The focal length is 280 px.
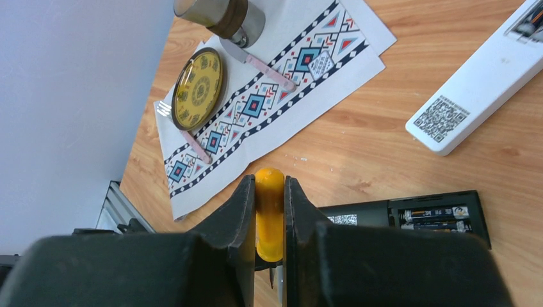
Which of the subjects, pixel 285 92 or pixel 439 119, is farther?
pixel 285 92

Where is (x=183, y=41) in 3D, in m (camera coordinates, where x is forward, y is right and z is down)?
(0.601, -0.187, -0.242)

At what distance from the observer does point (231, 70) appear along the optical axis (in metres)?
0.437

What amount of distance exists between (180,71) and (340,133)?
1.380ft

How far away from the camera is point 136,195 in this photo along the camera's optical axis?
598mm

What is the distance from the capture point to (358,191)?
0.844 feet

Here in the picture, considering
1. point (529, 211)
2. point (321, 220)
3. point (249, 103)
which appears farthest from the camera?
point (249, 103)

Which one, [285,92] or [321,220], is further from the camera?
[285,92]

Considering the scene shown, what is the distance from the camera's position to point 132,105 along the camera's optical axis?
2.306ft

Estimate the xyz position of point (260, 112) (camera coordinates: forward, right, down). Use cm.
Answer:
(37.2, -1.1, -5.3)

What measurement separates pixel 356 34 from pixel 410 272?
0.307 metres

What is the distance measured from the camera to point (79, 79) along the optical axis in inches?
24.33

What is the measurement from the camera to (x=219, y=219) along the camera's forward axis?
0.089 metres

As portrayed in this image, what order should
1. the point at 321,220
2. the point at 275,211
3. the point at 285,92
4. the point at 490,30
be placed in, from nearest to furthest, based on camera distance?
the point at 321,220, the point at 275,211, the point at 490,30, the point at 285,92

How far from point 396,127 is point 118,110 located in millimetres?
665

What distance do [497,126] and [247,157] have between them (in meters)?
0.256

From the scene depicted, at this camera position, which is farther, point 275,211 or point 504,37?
point 504,37

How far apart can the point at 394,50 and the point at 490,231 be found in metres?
0.173

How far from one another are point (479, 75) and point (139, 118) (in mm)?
723

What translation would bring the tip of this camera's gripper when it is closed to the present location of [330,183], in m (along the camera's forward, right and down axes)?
(0.130, 0.068, 0.014)

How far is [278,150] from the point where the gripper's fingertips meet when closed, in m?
0.191

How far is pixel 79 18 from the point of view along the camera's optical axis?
59.2 centimetres

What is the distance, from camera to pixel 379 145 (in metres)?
0.252

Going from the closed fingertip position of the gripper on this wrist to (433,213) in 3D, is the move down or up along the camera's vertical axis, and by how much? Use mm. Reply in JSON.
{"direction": "down", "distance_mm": 28}

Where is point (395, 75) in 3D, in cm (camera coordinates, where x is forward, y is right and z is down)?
(25.7, 11.9, -7.2)

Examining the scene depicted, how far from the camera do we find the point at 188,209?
43.4 centimetres

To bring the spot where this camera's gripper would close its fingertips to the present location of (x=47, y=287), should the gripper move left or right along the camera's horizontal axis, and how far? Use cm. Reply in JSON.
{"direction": "left", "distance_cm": 2.0}
